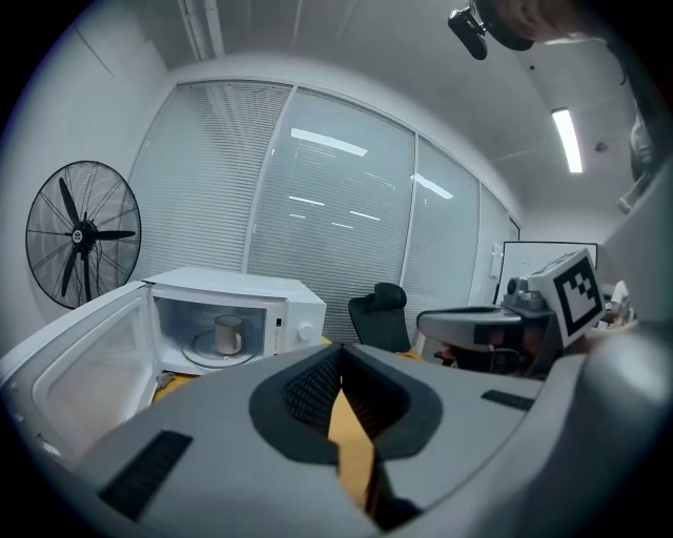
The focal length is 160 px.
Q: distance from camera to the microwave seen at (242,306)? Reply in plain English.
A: The microwave seen at (242,306) appears at a camera distance of 33.4 cm.
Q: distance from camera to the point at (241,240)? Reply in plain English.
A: The point at (241,240) appears at a camera distance of 84.0 cm.
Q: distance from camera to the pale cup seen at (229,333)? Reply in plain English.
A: The pale cup seen at (229,333) appears at a camera distance of 36.2 cm.
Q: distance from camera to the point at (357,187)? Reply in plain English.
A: The point at (357,187) appears at a camera distance of 101.3 cm.
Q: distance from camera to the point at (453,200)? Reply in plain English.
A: The point at (453,200) appears at a camera distance of 131.1 cm.
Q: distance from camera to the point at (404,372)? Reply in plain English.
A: The point at (404,372) appears at a camera distance of 6.3 cm.
